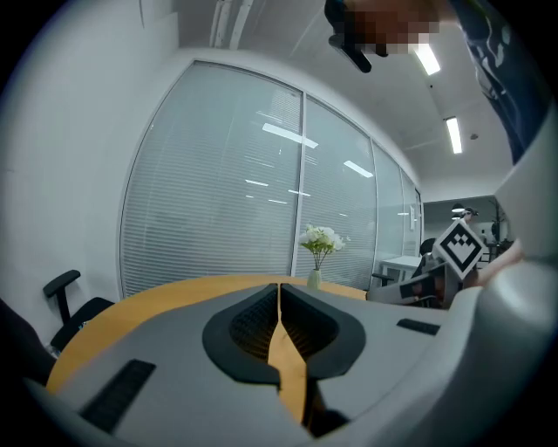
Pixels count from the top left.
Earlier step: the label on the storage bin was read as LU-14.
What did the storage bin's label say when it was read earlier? LU-14
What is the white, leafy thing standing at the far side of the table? A bunch of white flowers
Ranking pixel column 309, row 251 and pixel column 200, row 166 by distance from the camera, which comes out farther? pixel column 309, row 251
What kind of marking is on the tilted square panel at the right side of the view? A black-and-white blocky marker pattern
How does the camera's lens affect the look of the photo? It gives a wide fisheye view, with curved lines and dark corners.
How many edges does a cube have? Twelve
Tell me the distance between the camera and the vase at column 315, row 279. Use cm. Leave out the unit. 47.6
